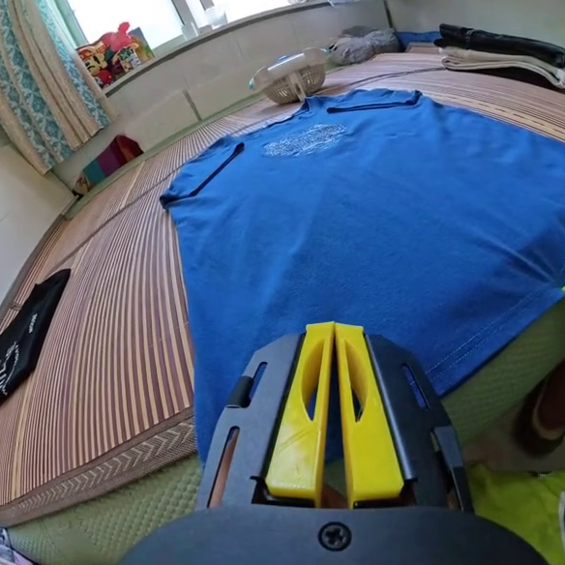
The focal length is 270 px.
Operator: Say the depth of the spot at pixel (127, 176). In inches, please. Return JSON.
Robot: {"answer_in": 63.3}
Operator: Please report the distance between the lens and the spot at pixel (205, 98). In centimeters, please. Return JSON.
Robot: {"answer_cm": 199.6}
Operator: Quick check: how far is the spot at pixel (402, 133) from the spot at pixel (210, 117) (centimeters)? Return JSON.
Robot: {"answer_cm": 192.9}
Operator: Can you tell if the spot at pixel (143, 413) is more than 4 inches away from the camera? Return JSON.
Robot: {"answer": true}
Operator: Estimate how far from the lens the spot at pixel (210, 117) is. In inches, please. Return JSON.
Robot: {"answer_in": 75.8}
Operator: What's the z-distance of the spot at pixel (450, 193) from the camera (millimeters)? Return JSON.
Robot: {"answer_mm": 305}
